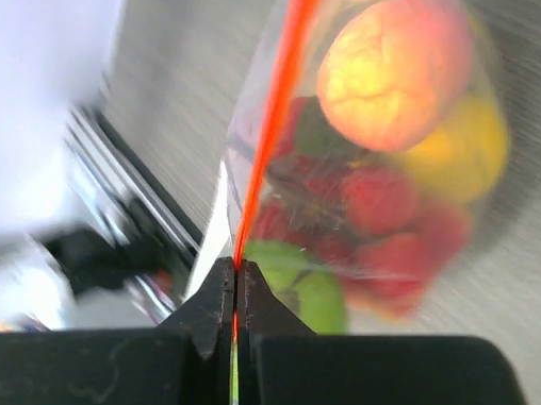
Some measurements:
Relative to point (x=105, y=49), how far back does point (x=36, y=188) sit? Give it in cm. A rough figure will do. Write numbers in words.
fourteen centimetres

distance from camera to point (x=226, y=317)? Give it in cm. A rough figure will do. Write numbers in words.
nine centimetres

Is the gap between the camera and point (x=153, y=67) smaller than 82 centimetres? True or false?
true

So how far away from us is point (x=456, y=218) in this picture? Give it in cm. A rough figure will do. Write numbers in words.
twenty-nine centimetres

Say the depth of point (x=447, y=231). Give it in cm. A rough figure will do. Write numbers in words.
twenty-nine centimetres

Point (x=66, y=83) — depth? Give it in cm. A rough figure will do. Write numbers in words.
sixty-six centimetres

